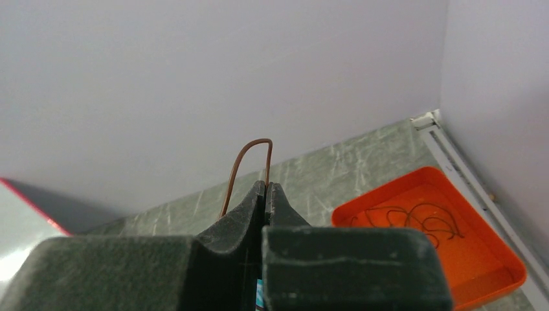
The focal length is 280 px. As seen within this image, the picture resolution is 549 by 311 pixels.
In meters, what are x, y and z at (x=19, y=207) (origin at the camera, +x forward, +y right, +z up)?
(0.546, -0.512, -0.104)

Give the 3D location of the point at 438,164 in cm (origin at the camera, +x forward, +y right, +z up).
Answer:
(49.0, 27.9, -1.8)

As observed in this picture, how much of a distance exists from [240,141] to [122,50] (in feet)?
0.819

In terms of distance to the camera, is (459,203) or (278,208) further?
(459,203)

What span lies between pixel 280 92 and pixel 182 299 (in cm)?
46.9

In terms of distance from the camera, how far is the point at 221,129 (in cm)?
52.9

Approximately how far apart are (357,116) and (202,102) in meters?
0.291

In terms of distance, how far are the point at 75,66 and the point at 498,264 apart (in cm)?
65.4

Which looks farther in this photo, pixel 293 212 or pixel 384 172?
pixel 384 172

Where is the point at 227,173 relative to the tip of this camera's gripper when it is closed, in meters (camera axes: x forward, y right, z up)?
(0.473, -0.109, -0.023)

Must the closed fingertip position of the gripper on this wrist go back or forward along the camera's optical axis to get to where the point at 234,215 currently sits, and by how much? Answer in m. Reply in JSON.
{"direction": "back", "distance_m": 0.054}

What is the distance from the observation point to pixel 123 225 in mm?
679

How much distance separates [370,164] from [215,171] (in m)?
0.324

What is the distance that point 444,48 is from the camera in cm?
45.5

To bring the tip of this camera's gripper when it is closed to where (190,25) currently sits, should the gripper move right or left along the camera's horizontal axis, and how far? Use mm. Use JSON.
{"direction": "left", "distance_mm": 116}

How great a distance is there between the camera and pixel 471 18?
36.4cm

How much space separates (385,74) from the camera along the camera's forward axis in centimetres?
48.2

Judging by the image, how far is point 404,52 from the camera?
0.455m

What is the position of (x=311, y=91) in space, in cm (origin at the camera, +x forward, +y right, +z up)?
(49.0, 5.6, 11.0)

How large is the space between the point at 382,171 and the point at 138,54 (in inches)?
17.56

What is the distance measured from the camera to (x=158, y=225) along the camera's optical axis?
63.8 cm

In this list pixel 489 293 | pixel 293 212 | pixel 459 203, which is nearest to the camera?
pixel 293 212

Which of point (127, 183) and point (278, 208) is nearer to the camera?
point (278, 208)

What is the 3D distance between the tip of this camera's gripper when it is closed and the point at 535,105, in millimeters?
340

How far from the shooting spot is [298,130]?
555 mm

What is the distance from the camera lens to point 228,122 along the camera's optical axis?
519mm

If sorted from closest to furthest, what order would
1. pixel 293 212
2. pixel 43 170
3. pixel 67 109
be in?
pixel 293 212
pixel 67 109
pixel 43 170
